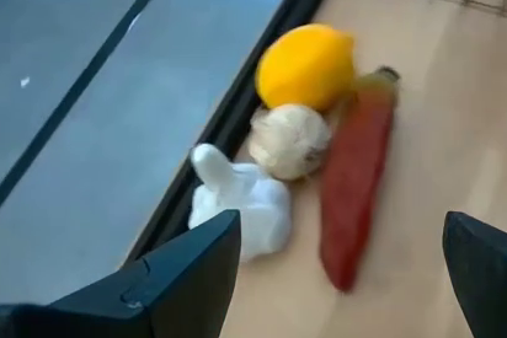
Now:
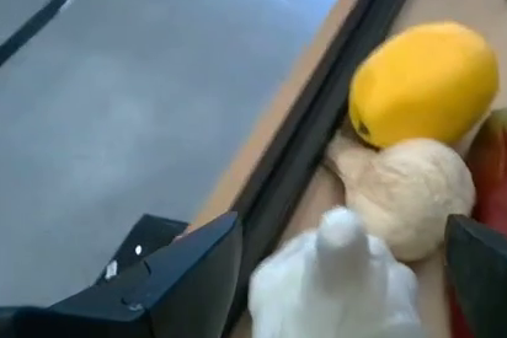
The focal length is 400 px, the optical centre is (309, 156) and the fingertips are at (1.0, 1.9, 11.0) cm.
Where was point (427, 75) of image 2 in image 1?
[293, 63]
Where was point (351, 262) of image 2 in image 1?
[212, 171]
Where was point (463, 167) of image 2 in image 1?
[312, 118]
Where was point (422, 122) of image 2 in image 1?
[293, 93]
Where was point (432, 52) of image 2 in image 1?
[297, 47]
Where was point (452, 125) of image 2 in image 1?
[314, 92]
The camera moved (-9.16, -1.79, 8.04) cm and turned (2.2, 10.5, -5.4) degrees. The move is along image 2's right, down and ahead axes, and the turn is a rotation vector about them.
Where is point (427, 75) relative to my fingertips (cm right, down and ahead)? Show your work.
In image 1: (293, 63)
Lens distortion: small
Without the rotation = (293, 63) rotated by (-2.2, -10.5, 5.4) degrees = (227, 73)
Shift in x = 227 − 427 = -200 px
Pixels from centre = 227 − 309 = -82 px
Depth = (focal length × move right − pixels from centre × move ahead) / shift = (400 × (-9.16) − (-82) × 8.04) / (-200) = (-3664 − (-659.28)) / (-200) = -3004.72 / (-200) = 15.0 cm
Right of the camera = (x − centre x) × depth / focal length = (427 − 309) × 15.0 / 400 = 4.4 cm
Down from the camera = (y − centre y) × depth / focal length = (75 − 156) × 15.0 / 400 = -3.0 cm
Offset = (right, down, depth) − fingertips = (4.4, -3.0, 15.0) − (1.0, 1.9, 11.0) = (3.4, -4.9, 4.0) cm
Would the fingertips close on that exact spot? no
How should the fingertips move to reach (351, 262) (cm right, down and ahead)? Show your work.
In image 1: (212, 171)
Lens distortion: small
Without the rotation = (212, 171) rotated by (-2.2, -10.5, 5.4) degrees = (128, 174)
Shift in x = 128 − 351 = -223 px
Pixels from centre = 128 − 309 = -181 px
Depth = (focal length × move right − pixels from centre × move ahead) / shift = (400 × (-9.16) − (-181) × 8.04) / (-223) = (-3664 − (-1455.24)) / (-223) = -2208.76 / (-223) = 9.9 cm
Right of the camera = (x − centre x) × depth / focal length = (351 − 309) × 9.9 / 400 = 1.0 cm
Down from the camera = (y − centre y) × depth / focal length = (262 − 156) × 9.9 / 400 = 2.6 cm
Offset = (right, down, depth) − fingertips = (1.0, 2.6, 9.9) − (1.0, 1.9, 11.0) = (0.0, 0.7, -1.1) cm
Would the fingertips close on that exact spot? yes
